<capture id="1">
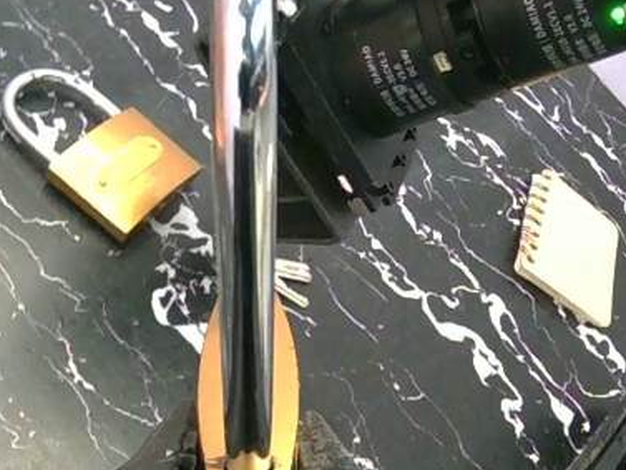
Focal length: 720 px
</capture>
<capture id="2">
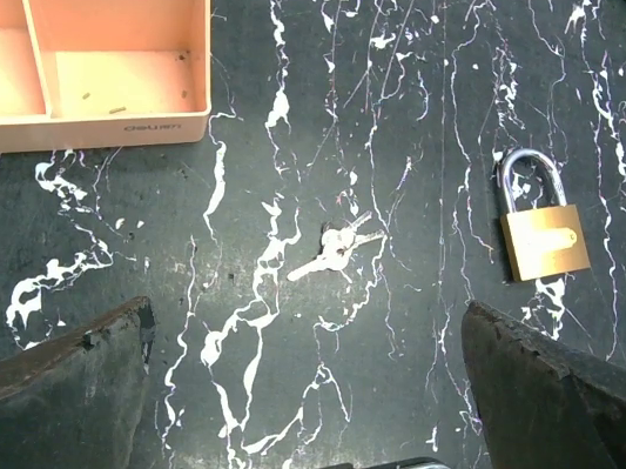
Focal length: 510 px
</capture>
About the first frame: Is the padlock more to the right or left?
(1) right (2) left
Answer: 2
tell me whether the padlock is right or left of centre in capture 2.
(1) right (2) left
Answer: 1
